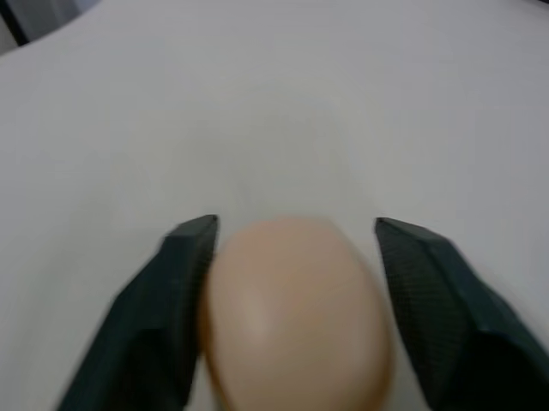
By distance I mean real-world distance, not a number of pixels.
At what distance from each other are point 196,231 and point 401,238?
0.049m

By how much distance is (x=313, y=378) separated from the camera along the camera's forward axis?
6.3 cm

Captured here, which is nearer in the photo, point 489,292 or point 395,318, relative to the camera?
point 489,292

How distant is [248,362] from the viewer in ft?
0.215

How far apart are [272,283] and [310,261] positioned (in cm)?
1.1

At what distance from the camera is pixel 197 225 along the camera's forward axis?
0.085 meters

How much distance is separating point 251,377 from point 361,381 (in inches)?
0.83

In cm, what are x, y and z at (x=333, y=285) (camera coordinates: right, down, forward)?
(1.3, 1.7, 7.3)

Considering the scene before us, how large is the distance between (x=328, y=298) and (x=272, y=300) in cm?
1.2

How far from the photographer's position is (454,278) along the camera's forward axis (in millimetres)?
63

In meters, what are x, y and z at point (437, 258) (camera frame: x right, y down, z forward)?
(0.033, 0.010, 0.068)

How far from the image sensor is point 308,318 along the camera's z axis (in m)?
0.068

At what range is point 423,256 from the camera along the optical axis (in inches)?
2.79

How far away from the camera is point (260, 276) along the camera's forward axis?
0.239 ft

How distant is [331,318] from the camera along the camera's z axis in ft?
0.224

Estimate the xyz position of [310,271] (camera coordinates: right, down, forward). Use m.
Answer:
(0.008, 0.014, 0.074)

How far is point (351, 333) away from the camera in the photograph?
6.8 centimetres
